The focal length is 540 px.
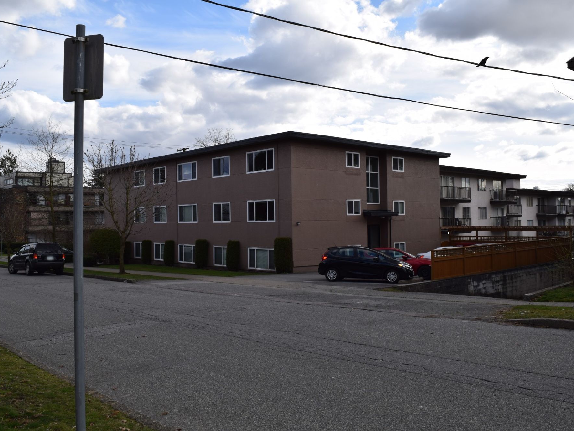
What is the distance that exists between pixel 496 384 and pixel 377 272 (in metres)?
15.5

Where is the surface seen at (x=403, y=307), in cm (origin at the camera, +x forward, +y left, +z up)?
(1447, -312, -244)

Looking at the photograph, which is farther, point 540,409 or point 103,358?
point 103,358

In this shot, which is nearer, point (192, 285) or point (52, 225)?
point (192, 285)

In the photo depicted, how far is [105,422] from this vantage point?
5615mm

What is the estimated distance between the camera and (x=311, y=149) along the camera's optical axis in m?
30.9

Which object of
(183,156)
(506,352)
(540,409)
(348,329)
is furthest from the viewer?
(183,156)

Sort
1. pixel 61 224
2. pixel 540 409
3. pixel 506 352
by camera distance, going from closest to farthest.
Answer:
1. pixel 540 409
2. pixel 506 352
3. pixel 61 224

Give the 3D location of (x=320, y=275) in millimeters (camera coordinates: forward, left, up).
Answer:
(27623, -1695, -3042)

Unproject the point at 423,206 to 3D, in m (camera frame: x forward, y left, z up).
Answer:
(38.08, -9.63, 0.66)

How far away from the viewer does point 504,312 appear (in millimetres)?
12694

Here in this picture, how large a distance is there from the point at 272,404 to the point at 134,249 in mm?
39437

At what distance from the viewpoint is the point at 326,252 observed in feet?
78.0

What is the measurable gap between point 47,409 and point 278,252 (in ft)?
77.4

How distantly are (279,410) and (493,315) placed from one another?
8.01m

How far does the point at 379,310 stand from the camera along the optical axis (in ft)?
44.9

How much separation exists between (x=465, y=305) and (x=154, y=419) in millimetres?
10669

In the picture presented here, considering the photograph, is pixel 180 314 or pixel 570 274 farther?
pixel 570 274

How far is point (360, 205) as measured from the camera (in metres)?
33.6

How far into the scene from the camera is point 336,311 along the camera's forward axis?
1353 centimetres

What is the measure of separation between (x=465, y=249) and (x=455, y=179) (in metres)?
27.4

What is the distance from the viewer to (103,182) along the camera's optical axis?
99.7 feet

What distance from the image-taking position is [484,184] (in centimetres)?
5189
